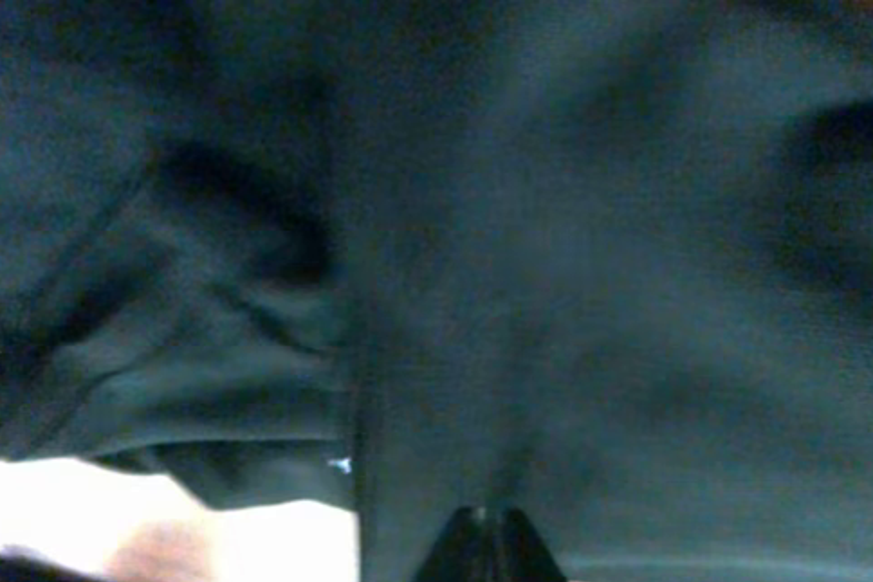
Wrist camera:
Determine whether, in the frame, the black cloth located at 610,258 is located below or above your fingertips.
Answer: above
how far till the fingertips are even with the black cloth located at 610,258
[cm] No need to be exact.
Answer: 7
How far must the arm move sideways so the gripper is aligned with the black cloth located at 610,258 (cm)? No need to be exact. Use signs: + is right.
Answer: +3
